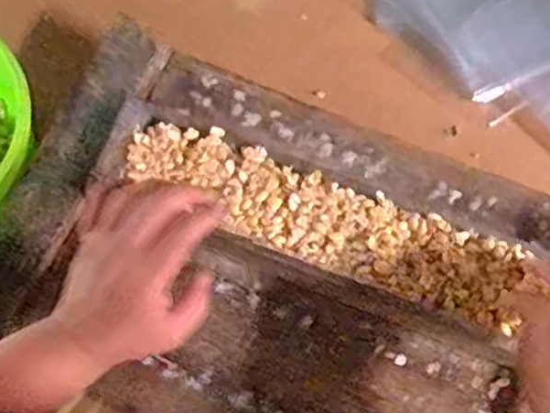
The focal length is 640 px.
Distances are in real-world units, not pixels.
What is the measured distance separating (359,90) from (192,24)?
0.17 metres

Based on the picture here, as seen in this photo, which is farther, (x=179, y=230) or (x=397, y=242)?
(x=397, y=242)

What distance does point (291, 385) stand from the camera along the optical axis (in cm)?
47.5

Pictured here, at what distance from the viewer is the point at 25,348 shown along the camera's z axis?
15.06 inches

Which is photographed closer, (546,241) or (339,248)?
(339,248)

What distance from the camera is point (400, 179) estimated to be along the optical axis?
1.823 feet

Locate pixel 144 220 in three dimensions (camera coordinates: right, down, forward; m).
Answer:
(-0.079, 0.010, 0.391)

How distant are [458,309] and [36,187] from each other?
339mm

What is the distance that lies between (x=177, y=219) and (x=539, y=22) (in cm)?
44.0

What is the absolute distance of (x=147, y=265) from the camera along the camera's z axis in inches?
15.39

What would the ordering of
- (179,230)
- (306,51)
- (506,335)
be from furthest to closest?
(306,51), (506,335), (179,230)

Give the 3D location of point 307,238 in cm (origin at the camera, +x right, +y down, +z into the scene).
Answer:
(2.5, 2.6, 48.6)

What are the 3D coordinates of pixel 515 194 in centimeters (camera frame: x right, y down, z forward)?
(20.5, -0.8, 54.7)

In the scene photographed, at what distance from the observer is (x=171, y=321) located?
0.41m

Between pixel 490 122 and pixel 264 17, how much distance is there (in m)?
0.24

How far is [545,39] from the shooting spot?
2.089 ft

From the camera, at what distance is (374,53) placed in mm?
642

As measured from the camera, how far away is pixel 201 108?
56.7cm

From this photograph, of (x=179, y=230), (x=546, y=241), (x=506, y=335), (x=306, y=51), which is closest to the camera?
(x=179, y=230)

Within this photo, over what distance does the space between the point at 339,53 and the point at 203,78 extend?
5.74 inches

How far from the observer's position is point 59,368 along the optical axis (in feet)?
1.27

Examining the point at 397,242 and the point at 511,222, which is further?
the point at 511,222

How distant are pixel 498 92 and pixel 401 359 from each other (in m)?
0.29
